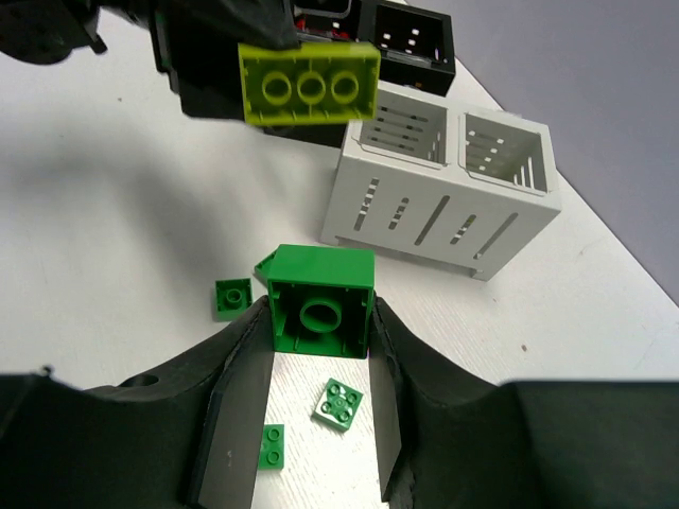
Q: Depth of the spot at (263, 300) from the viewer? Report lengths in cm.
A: 14.1 cm.
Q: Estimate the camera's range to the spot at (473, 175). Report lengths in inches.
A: Its depth is about 13.4 in.
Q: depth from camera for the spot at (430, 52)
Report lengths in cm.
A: The spot at (430, 52) sits about 47.7 cm away.
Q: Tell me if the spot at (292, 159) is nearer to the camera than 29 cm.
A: no
